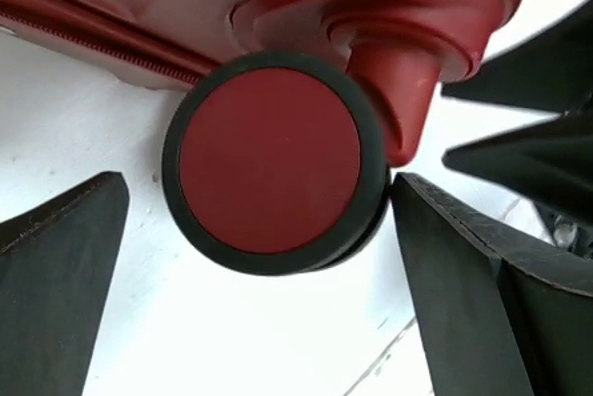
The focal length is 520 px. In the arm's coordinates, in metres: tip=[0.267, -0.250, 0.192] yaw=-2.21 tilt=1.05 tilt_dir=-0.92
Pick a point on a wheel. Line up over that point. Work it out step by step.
Wheel: pixel (268, 162)
Going straight down, the gripper lands at: (257, 182)
Offset right in the picture ≈ -0.004 m
Offset up in the picture ≈ 0.005 m
Picture right, in the arm's axes = (cos(yaw), sin(yaw)) = (cos(-2.21), sin(-2.21)) = (-0.597, -0.803)
Picture up, in the arm's axes = (-sin(yaw), cos(yaw)) = (0.803, -0.597)
Move = offset right * picture right + offset up * picture up = -0.004 * (-0.597, -0.803) + 0.005 * (0.803, -0.597) = (0.006, 0.000) m
New position = tip + move = (0.267, -0.250) + (0.006, 0.000) = (0.273, -0.250) m
Distance to move = sqrt(0.006^2 + 0.000^2) = 0.006 m
Already lined up (within 0.02 m)? 0.006 < 0.02, so yes
